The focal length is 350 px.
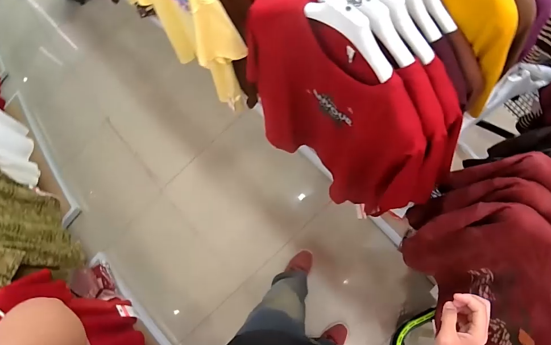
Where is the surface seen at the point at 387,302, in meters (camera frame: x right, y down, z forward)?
(0.482, 0.546, 1.380)

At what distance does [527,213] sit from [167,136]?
1587 millimetres

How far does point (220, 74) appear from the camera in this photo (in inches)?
38.73

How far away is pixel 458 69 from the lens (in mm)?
514

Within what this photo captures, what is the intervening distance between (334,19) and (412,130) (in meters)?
0.20

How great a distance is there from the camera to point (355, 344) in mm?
1309

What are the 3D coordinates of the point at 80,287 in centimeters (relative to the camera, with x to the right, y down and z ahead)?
(-90.9, 48.9, 138.3)

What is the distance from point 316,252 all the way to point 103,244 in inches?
43.15

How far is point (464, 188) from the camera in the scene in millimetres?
622

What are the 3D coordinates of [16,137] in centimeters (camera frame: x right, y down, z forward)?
(-108.2, -19.6, 118.5)

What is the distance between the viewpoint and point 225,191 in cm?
163.9

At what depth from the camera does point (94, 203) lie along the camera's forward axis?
5.887ft

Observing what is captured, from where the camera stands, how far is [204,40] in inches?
31.61

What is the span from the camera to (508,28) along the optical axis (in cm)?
42.6

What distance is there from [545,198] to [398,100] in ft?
0.88

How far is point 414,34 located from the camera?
49.4 centimetres

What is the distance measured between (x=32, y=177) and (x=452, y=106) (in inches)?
55.07
